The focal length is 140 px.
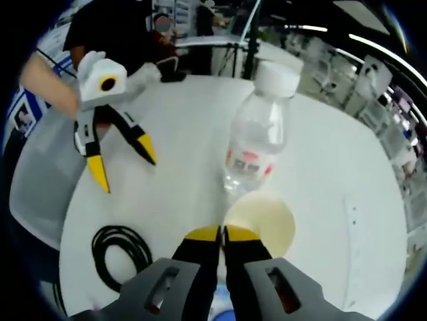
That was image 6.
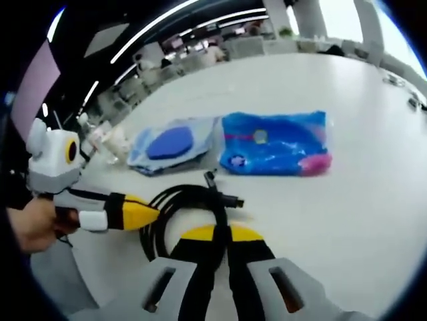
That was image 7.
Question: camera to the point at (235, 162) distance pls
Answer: About 16.6 centimeters

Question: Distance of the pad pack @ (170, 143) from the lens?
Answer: About 23.5 centimeters

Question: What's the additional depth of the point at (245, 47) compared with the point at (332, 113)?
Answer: About 129.7 centimeters

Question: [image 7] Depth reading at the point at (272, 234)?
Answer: About 10.6 centimeters

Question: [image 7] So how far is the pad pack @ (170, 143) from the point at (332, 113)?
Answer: About 28.7 centimeters

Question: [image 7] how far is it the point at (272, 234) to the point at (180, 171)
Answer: About 14.5 centimeters

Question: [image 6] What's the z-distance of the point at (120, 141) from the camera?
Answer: About 25.6 centimeters

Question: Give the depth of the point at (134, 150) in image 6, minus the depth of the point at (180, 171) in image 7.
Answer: 4.6 centimeters

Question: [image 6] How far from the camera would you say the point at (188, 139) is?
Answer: About 26.9 centimeters

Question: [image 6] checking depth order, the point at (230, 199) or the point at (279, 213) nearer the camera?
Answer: The point at (279, 213)

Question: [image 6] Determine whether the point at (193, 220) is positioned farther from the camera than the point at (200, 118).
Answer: No

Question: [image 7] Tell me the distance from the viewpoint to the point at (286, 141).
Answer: About 15.3 centimeters

